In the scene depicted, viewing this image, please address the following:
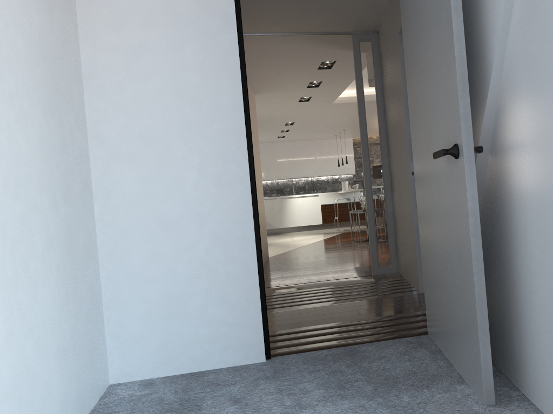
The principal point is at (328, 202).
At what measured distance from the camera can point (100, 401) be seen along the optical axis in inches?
83.8

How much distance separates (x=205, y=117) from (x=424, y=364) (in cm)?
163

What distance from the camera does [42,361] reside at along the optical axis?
5.25 ft

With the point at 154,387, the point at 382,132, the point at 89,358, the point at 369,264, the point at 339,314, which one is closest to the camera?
the point at 89,358

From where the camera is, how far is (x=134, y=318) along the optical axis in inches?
93.0

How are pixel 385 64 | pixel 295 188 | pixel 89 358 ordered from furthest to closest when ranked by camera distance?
pixel 295 188, pixel 385 64, pixel 89 358

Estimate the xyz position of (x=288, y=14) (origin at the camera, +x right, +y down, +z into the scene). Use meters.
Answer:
(-0.36, -1.68, 4.25)

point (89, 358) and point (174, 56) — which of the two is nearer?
point (89, 358)

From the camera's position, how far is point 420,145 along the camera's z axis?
2482mm

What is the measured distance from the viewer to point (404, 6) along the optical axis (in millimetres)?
2586

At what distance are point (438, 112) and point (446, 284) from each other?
78 cm

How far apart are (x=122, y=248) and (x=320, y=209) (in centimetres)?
1066

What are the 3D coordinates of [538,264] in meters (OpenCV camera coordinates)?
(0.71, 0.21, 1.62)

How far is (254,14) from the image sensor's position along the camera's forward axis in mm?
4192

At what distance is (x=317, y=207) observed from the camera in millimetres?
12972

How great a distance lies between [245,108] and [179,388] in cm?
142

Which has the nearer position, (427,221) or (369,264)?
(427,221)

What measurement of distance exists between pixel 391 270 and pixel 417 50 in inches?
116

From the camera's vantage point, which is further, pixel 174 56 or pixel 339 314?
pixel 339 314

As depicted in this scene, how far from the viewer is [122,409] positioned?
2025 mm

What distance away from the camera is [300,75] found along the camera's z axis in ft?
20.8

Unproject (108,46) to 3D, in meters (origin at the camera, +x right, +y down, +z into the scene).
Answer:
(-1.09, -0.77, 2.35)

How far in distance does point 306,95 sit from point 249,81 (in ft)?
4.44
